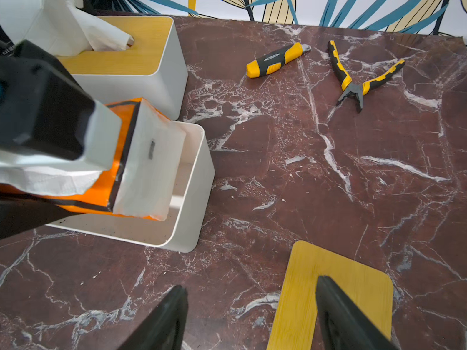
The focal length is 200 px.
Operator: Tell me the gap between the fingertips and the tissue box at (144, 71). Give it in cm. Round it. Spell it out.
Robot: twenty-nine centimetres
